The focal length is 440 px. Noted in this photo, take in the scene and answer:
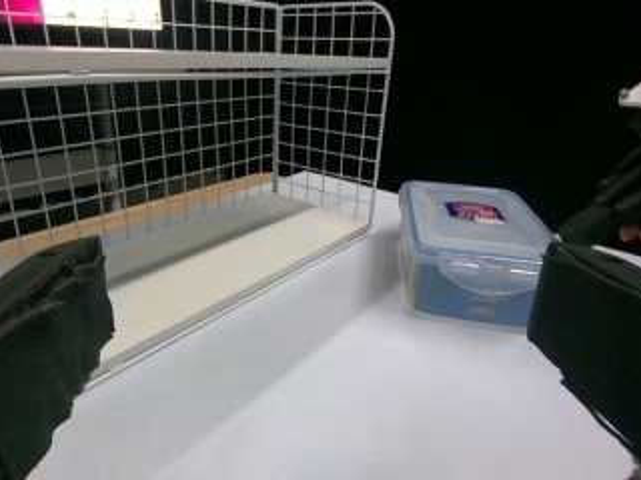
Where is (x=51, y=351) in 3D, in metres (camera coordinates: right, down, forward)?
(-0.045, 0.018, 0.068)

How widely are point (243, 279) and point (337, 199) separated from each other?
28.4 centimetres

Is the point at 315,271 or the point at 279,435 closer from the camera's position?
the point at 279,435

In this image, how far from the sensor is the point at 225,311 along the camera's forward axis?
358 mm

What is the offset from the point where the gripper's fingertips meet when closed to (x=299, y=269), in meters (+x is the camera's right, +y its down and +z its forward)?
(-0.020, 0.021, 0.320)

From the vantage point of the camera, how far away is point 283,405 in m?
0.271

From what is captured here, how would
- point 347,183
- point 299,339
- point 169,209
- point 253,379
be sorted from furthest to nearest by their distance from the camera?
point 347,183
point 169,209
point 299,339
point 253,379

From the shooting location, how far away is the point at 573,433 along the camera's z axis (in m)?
0.275

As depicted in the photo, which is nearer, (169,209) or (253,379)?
(253,379)

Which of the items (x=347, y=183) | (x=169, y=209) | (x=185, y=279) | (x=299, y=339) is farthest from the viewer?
(x=347, y=183)

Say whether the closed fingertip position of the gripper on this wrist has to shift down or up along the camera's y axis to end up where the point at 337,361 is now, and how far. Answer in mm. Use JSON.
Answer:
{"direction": "down", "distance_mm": 80}

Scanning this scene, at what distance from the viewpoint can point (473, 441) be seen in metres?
0.262

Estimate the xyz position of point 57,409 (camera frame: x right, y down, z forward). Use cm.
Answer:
(-4.5, 2.9, 7.0)

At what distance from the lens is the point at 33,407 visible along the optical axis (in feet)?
0.210

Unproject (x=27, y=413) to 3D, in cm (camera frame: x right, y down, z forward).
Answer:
(-4.5, 2.7, 6.2)

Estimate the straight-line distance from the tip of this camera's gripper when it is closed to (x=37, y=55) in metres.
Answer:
0.183

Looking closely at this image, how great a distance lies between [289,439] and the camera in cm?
24.9

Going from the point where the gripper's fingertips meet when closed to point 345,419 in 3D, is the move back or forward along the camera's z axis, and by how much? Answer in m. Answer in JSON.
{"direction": "forward", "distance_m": 0.153}

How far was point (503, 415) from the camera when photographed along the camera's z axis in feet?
0.928

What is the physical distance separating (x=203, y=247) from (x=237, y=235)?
0.151 ft

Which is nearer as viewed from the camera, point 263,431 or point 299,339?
point 263,431

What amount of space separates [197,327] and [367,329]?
0.136 meters

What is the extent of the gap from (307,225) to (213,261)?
0.454 ft

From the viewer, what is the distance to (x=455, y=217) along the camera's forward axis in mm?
409

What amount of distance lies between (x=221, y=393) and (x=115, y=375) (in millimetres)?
74

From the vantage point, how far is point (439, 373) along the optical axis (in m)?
0.314

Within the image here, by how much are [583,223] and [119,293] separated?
15.62 inches
